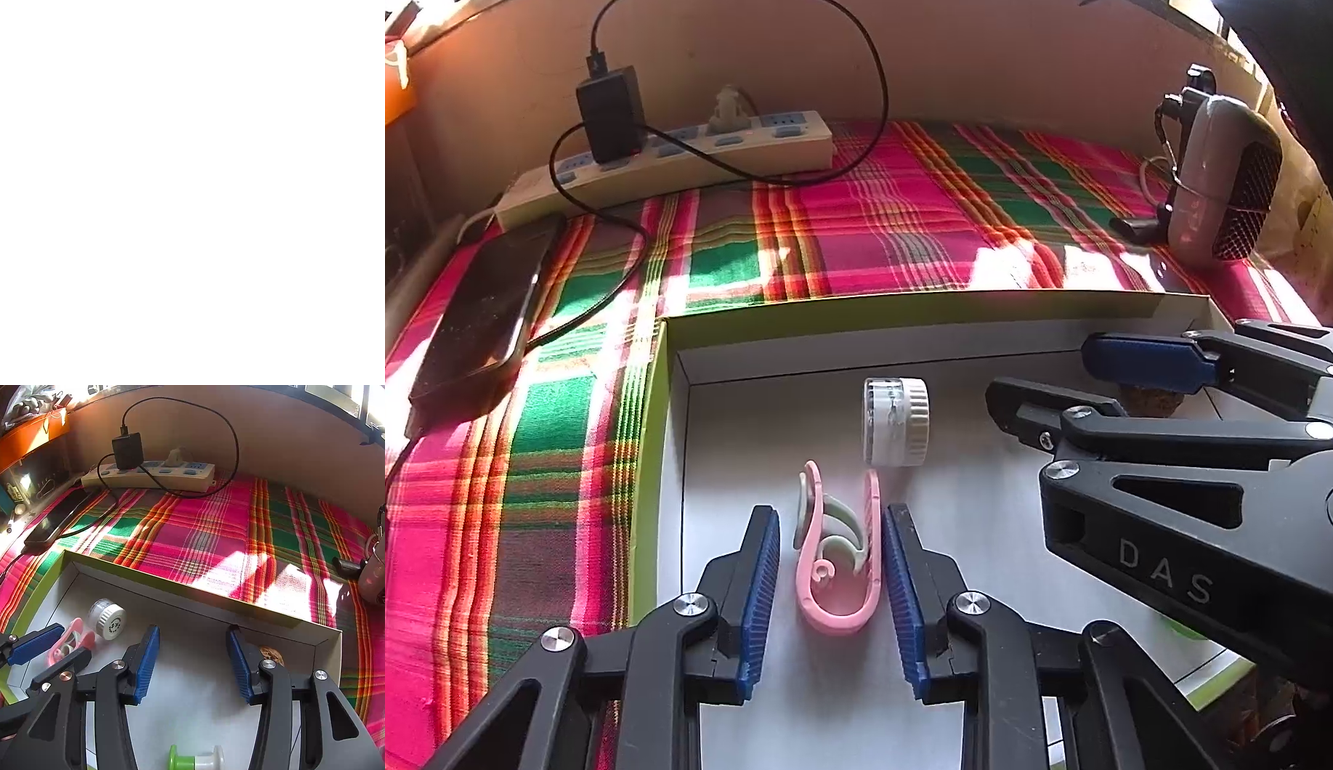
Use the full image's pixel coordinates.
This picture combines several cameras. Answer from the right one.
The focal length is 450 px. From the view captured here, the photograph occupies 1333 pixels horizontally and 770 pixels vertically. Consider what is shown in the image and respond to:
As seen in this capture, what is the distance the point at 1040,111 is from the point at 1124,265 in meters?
0.264

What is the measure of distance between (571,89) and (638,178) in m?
0.160

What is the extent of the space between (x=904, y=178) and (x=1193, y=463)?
10.49 inches

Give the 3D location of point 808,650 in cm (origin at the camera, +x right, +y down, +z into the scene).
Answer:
(-1.3, 7.2, 10.5)

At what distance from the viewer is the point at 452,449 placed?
0.132 metres

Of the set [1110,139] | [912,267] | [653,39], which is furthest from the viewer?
[1110,139]

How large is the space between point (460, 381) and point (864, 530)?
0.188m

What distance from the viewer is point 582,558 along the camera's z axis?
0.117m

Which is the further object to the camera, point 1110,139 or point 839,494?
point 1110,139

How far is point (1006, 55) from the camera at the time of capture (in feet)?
1.097

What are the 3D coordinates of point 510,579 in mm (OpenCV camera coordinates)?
(-117, 65, 107)

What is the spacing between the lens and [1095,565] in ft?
0.226

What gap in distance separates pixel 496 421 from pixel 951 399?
0.188 m

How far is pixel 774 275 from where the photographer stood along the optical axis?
202mm

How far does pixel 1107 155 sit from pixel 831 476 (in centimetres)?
47.1

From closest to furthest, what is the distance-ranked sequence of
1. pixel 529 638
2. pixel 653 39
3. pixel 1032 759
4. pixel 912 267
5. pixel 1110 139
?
pixel 1032 759 < pixel 529 638 < pixel 912 267 < pixel 653 39 < pixel 1110 139

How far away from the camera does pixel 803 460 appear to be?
0.143 meters

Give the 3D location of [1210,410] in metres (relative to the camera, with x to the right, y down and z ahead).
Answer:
(0.170, 0.010, 0.166)

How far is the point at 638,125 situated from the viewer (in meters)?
0.252

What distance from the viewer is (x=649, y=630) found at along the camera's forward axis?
0.065 m

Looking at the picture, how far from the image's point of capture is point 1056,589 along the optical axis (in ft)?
0.389

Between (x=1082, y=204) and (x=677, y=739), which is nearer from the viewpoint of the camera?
(x=677, y=739)

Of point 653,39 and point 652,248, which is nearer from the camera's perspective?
point 652,248
